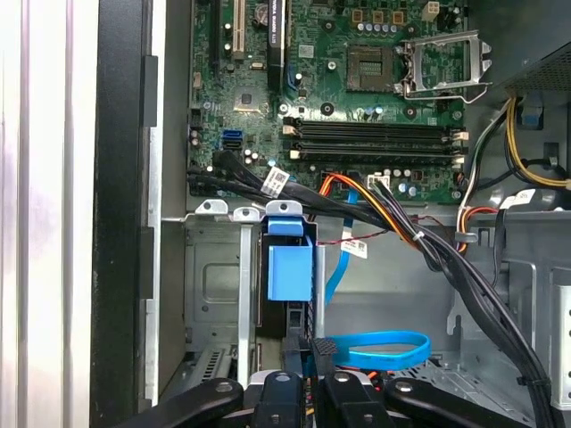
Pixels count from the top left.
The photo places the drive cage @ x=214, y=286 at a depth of 320 millimetres.
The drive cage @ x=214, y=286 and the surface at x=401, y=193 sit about 186 millimetres from each other.
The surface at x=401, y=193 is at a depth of 313 millimetres.
